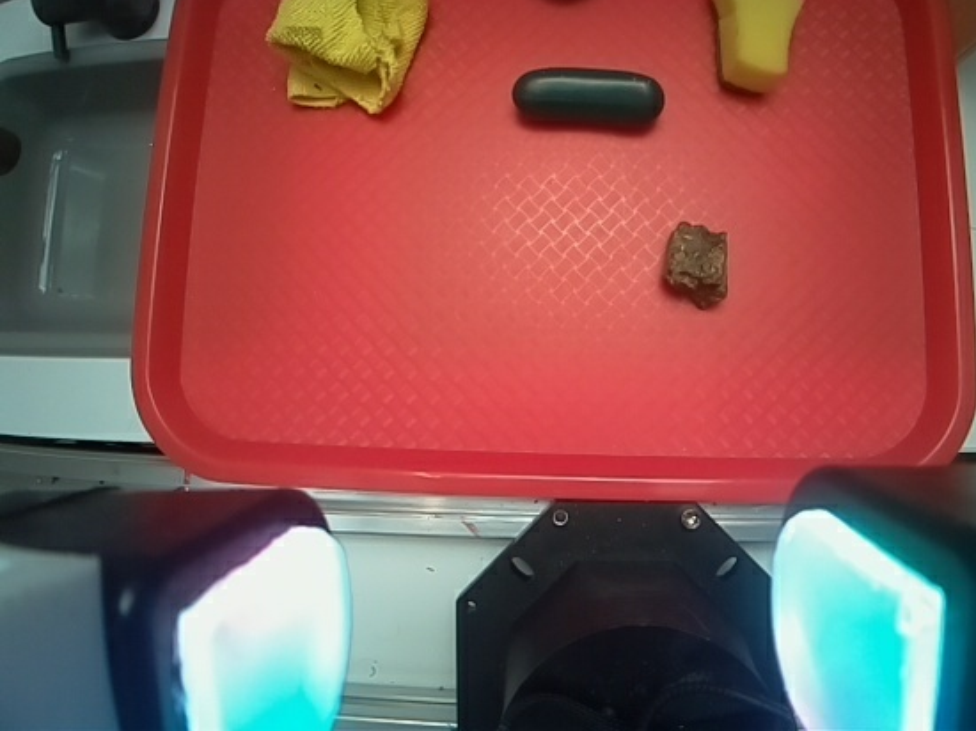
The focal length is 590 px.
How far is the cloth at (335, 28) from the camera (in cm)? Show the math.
Actual size ≈ 6.6 cm
Opposite edges: (279, 6), (413, 59)
Apparent size = √((413 - 279)² + (59 - 6)²) = 144 px
Distance from the camera = focal length × actual size / apparent size = 590 × 6.6 / 144 = 27.0 cm
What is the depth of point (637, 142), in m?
0.298
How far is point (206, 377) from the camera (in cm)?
29.4
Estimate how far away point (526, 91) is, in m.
0.286
